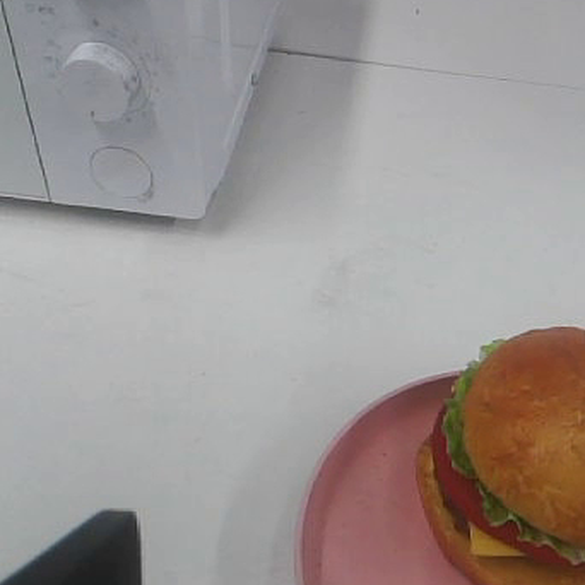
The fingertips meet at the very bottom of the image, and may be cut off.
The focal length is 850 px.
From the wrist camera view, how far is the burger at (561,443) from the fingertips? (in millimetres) 203 millimetres.
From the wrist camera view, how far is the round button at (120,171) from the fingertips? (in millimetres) 432 millimetres.
